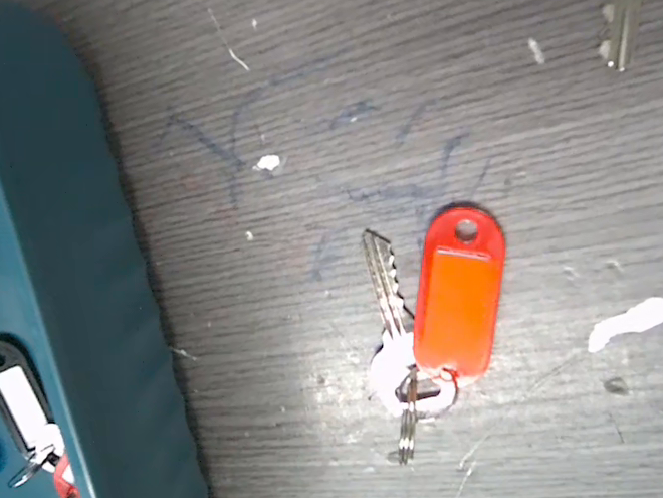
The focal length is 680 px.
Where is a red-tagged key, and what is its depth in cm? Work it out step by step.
Location: (457, 294)
Endpoints: (447, 371), (472, 205)
Apparent span = √((472 − 447)² + (371 − 205)²) = 168 px
True span ≈ 4.6 cm
Distance from the camera = focal length × true span / apparent span = 680 × 4.6 / 168 = 18.6 cm
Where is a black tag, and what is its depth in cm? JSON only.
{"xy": [18, 399], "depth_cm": 25.2}
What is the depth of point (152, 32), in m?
0.211
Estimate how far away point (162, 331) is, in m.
0.223
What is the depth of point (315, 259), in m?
0.209
